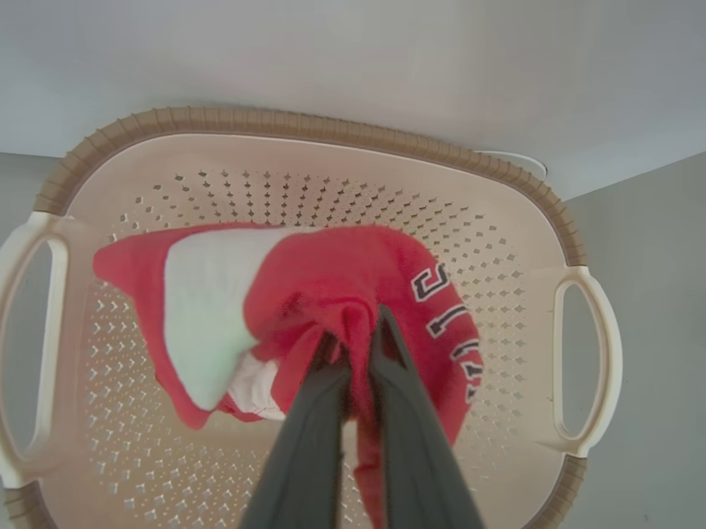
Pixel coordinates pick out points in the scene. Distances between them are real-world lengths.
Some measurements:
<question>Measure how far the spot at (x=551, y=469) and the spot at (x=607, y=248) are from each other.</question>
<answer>33.2 centimetres</answer>
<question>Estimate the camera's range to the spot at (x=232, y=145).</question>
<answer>19.3 centimetres</answer>
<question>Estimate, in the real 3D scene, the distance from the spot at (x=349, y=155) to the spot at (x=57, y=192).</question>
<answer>14.5 centimetres</answer>
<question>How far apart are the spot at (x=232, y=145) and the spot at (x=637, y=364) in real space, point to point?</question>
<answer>51.3 centimetres</answer>
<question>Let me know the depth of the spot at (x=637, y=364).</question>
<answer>42.6 centimetres</answer>
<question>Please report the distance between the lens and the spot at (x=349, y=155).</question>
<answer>20.3 centimetres</answer>
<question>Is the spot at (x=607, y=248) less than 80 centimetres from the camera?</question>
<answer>Yes</answer>
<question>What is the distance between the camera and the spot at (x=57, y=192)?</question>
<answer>16.5 centimetres</answer>
